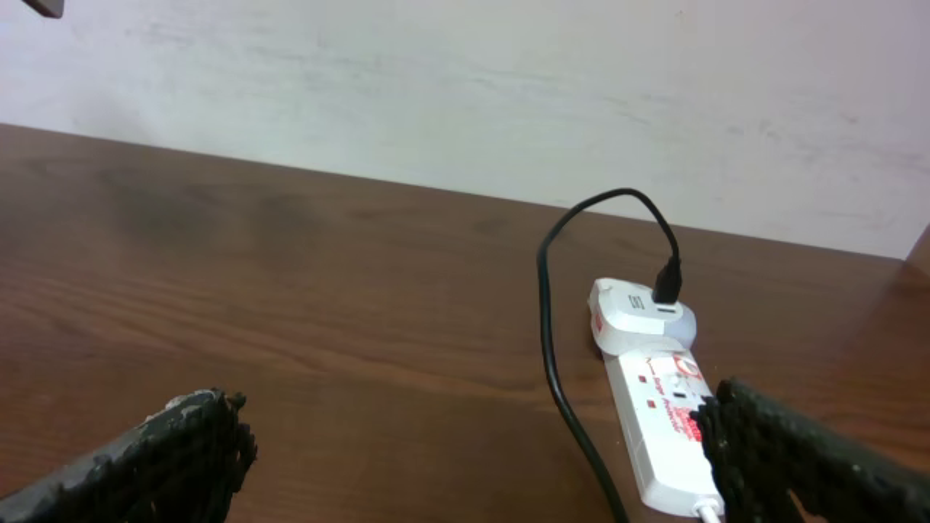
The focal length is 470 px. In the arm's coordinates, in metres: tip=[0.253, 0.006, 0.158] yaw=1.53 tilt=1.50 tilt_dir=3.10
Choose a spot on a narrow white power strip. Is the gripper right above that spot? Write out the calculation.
Narrow white power strip: at (644, 331)
Spot straight below the gripper: below the picture
Gap right in the picture ≈ 0.145 m
Gap up in the picture ≈ 0.210 m
Picture right, in the arm's axes = (cos(yaw), sin(yaw)) = (cos(1.53), sin(1.53)) = (0.041, 0.999)
Picture up, in the arm's axes = (-sin(yaw), cos(yaw)) = (-0.999, 0.041)
Move = gap right × picture right + gap up × picture up = 0.145 × (0.041, 0.999) + 0.210 × (-0.999, 0.041) = (-0.204, 0.153) m
New position = tip + move = (0.253, 0.006) + (-0.204, 0.153) = (0.049, 0.159) m
Length of the move = √((-0.204)² + 0.153²) = 0.255 m
Lined up (within 0.02 m)? 0.255 ≥ 0.02, so no
